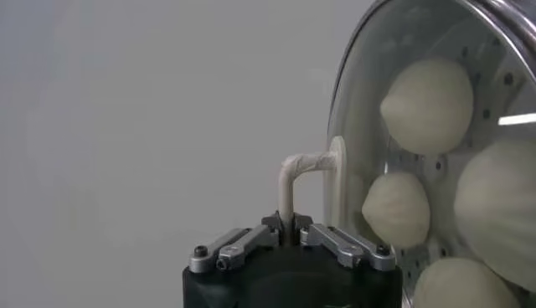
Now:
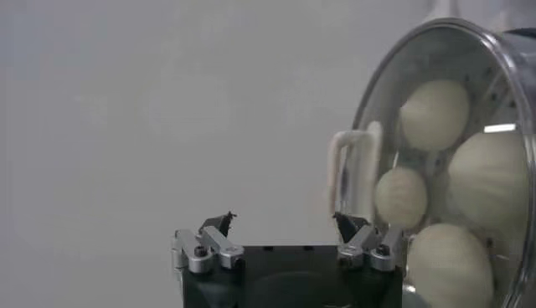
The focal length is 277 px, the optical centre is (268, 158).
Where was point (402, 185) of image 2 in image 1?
[397, 198]
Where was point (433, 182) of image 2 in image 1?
[435, 191]
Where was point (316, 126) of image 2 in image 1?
[297, 120]
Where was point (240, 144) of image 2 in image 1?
[214, 153]
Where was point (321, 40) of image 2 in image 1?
[288, 19]
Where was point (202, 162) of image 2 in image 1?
[174, 181]
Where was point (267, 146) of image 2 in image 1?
[244, 151]
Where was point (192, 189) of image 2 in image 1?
[167, 213]
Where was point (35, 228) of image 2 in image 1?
out of view
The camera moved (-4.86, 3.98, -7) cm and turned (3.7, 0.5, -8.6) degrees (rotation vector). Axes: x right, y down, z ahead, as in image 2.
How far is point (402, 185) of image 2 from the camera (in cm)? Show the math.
Same point in image 1: (397, 198)
Lens distortion: small
Without the rotation = (397, 198) rotated by (-3.7, -0.5, 8.6) degrees = (387, 235)
Disparity in y = 235 − 185 = 50 px
Pixels from centre = 235 − 158 = 77 px
Depth = (focal length × move down − pixels from centre × move ahead) ÷ disparity = (277 × 3.98 − 77 × (-7)) ÷ 50 = (1102.46 − (-539)) ÷ 50 = 1641.46 ÷ 50 = 32.8 cm
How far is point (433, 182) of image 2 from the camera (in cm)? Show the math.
Same point in image 1: (435, 191)
Lens distortion: small
Without the rotation = (435, 191) rotated by (-3.7, -0.5, 8.6) degrees = (426, 234)
Disparity in y = 234 − 182 = 52 px
Pixels from centre = 234 − 158 = 76 px
Depth = (focal length × move down − pixels from centre × move ahead) ÷ disparity = (277 × 3.98 − 76 × (-7)) ÷ 52 = (1102.46 − (-532)) ÷ 52 = 1634.46 ÷ 52 = 31.4 cm
